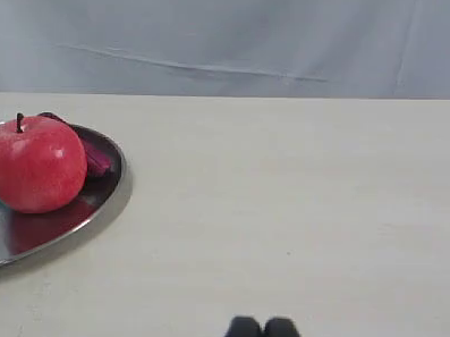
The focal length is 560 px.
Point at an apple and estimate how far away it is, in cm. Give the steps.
Position in the image: (32, 160)
Edges: (12, 121), (56, 208)
Apparent size = √((56 - 12)² + (208 - 121)²) = 97 px
True size ≈ 7.9 cm
Depth = focal length · true size / apparent size = 560 · 7.9 / 97 = 45.6 cm
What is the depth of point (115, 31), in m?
1.006
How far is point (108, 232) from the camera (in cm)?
45.3
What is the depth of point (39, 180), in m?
0.440
